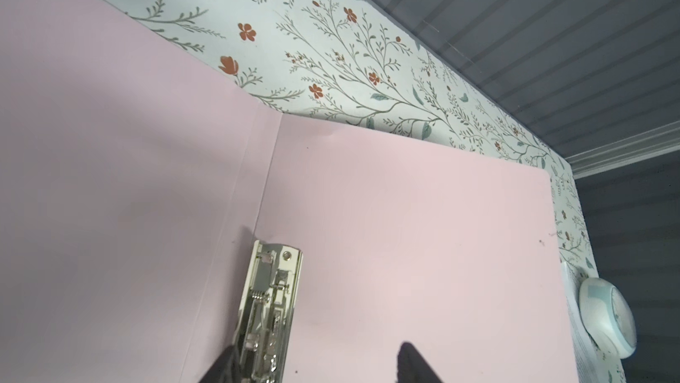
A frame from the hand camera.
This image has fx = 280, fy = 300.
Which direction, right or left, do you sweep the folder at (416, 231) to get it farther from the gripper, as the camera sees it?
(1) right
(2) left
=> 1
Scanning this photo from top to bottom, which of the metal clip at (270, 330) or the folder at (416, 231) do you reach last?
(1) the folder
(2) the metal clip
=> 2
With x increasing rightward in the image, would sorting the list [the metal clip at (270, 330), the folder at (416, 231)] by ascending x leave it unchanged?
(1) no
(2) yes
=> 2
